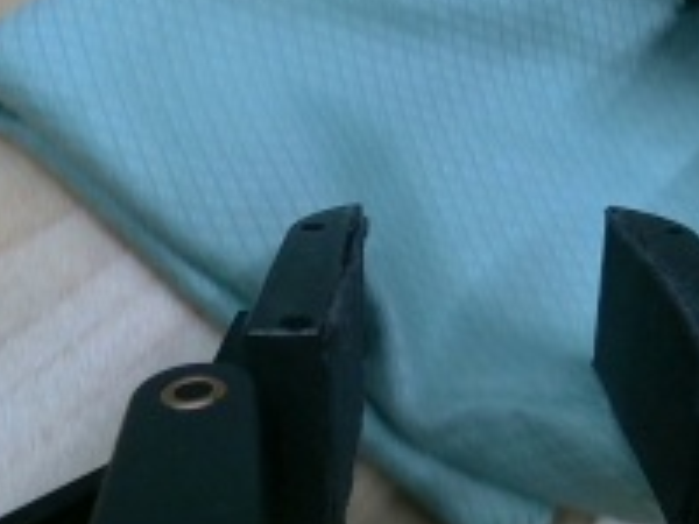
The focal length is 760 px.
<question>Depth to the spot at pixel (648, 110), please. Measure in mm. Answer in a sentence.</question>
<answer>The spot at pixel (648, 110) sits about 134 millimetres away.</answer>
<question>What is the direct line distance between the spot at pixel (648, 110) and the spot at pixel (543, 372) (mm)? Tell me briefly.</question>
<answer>~64 millimetres</answer>
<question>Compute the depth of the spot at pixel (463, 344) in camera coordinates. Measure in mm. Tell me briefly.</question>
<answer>Maybe 99 millimetres.</answer>
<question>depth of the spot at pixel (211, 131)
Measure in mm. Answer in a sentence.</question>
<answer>It's 121 millimetres away.</answer>
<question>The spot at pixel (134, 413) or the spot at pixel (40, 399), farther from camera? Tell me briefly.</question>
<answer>The spot at pixel (40, 399).</answer>
